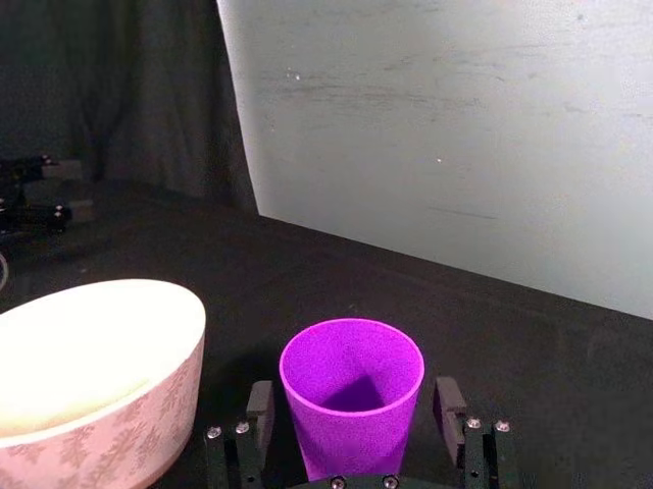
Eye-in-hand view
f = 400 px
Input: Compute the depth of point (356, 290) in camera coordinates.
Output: Roughly 39.9 centimeters from the viewpoint.
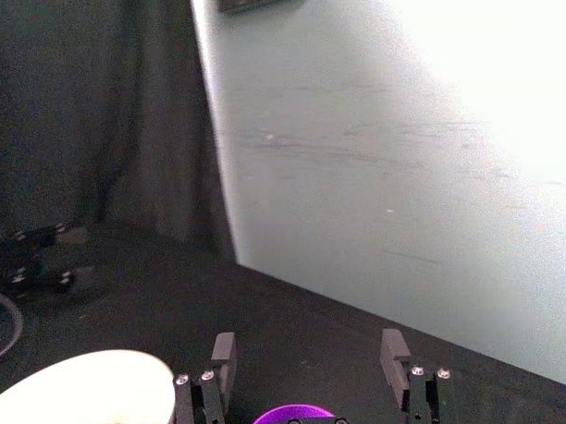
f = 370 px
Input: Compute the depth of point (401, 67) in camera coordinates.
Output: Roughly 65.4 centimeters from the viewpoint.
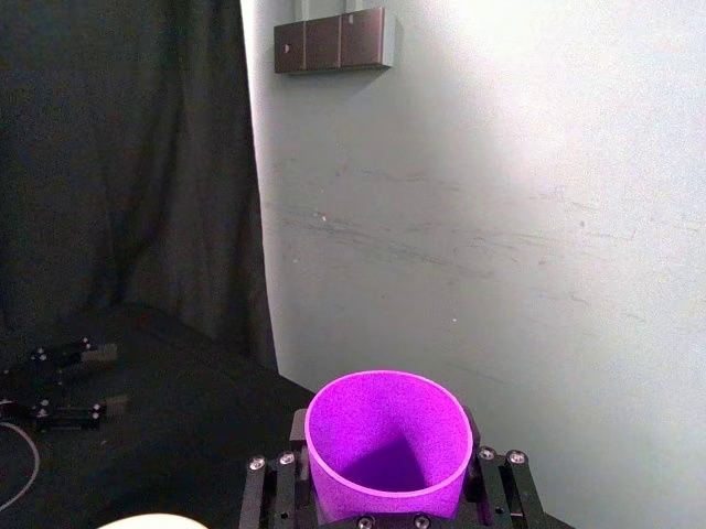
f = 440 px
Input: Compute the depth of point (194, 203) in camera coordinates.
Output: Roughly 96.3 centimeters from the viewpoint.
